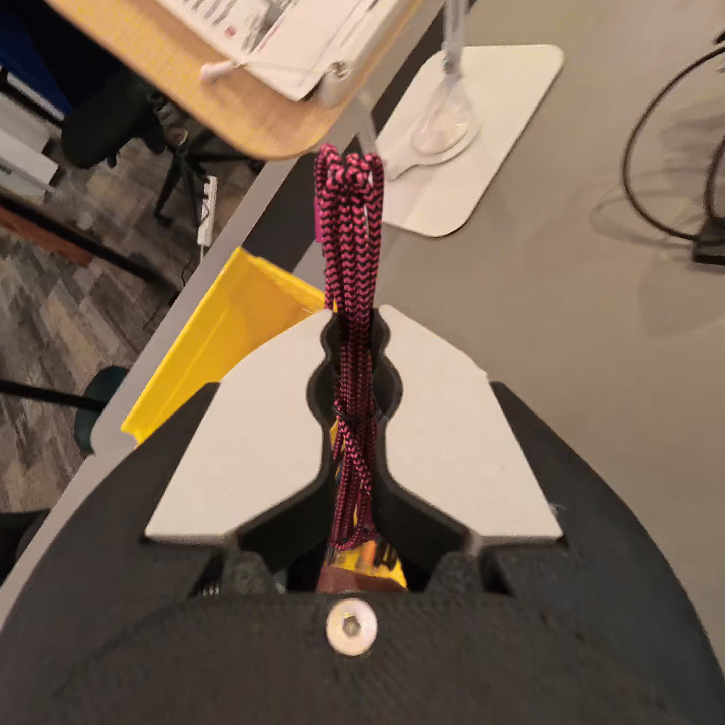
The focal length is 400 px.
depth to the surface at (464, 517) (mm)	67
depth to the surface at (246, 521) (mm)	65
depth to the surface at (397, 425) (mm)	84
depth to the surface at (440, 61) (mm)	467
